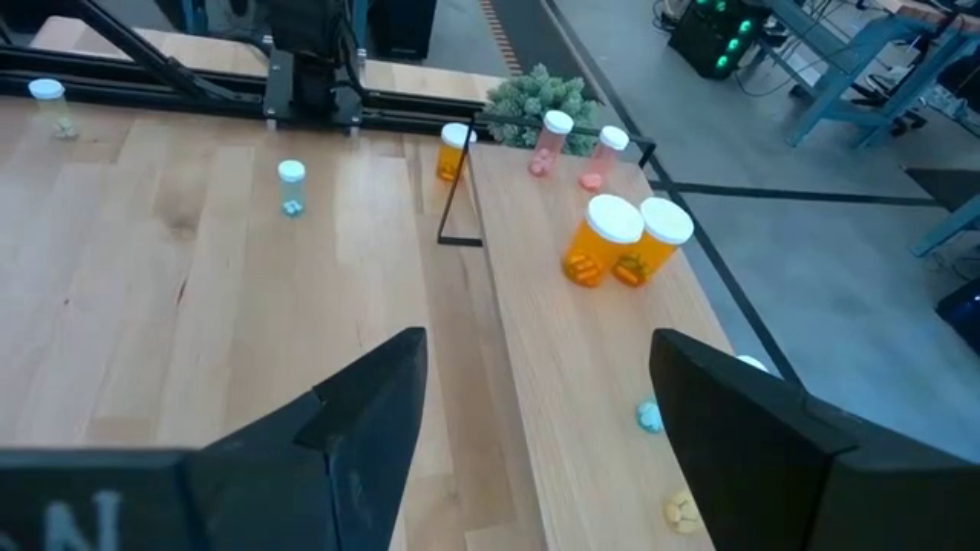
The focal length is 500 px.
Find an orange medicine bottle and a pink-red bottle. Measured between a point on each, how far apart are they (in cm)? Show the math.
Orange medicine bottle: at (610, 228), depth ≈ 37.1 cm
Pink-red bottle: at (559, 123), depth ≈ 45.8 cm
Difference in the image plane ≈ 10.9 cm
Depth difference = 45.8 - 37.1 = 8.7 cm
Straight-line distance = √(difference in the image plane² + depth difference²) = √(10.9² + 8.7²) = 13.9 cm
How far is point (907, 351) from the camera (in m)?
2.014
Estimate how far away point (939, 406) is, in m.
1.843
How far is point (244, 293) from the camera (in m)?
0.488
